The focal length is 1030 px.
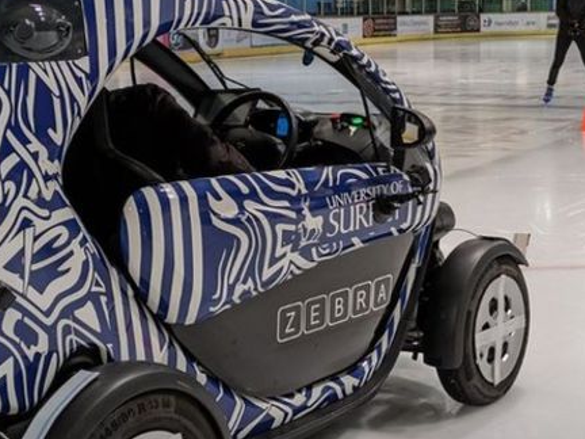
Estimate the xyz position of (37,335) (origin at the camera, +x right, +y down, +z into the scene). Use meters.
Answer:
(-0.47, 0.21, 1.93)

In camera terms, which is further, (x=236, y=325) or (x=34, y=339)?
(x=236, y=325)

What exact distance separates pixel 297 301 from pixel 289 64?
65.2 ft

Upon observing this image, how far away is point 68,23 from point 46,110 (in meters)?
0.17

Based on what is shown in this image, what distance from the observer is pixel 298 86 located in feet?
52.3

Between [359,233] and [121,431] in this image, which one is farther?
[359,233]

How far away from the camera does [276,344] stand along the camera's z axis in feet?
8.24

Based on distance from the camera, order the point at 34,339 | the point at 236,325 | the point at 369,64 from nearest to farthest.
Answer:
the point at 34,339 < the point at 236,325 < the point at 369,64

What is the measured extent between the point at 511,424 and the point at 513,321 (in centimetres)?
39

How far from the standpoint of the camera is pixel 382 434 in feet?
10.1

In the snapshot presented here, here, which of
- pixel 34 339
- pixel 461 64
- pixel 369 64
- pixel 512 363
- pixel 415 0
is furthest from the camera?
pixel 415 0

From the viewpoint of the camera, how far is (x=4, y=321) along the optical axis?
73.9 inches

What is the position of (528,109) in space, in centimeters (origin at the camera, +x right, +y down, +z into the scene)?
(282, -132, 1222)

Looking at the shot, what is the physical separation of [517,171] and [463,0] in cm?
3303

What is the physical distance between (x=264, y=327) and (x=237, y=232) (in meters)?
0.29

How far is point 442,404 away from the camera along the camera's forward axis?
330 centimetres

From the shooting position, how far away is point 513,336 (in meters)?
3.38

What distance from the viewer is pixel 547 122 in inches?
426

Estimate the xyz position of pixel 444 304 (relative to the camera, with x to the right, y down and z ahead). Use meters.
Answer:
(0.45, 0.25, 3.05)

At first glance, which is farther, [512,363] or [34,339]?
[512,363]

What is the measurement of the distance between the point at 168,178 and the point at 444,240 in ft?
10.1

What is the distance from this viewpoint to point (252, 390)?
2475 millimetres

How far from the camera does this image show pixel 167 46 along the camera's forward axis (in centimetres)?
287
